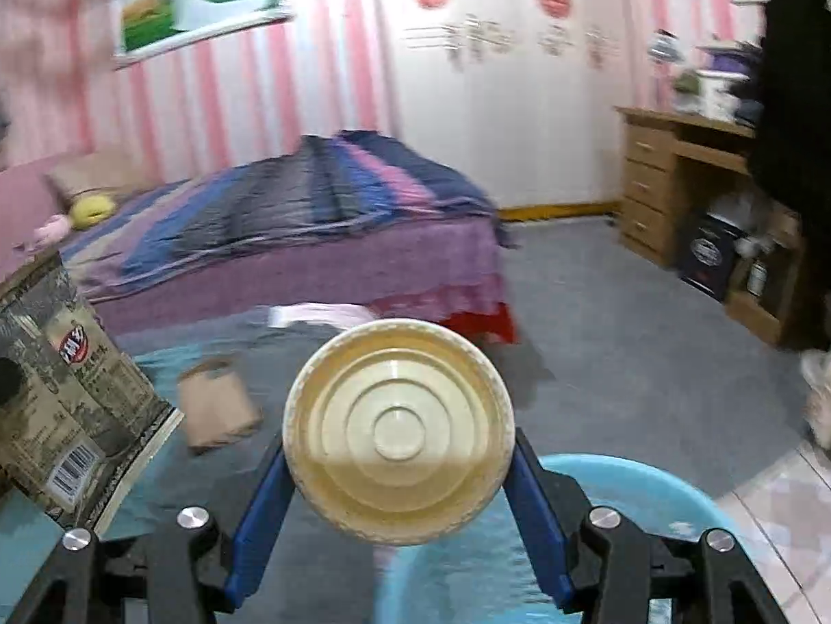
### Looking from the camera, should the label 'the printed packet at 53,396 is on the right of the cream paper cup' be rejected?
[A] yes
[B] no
[A] yes

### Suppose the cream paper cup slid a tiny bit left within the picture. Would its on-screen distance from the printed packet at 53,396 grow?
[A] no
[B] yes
[A] no

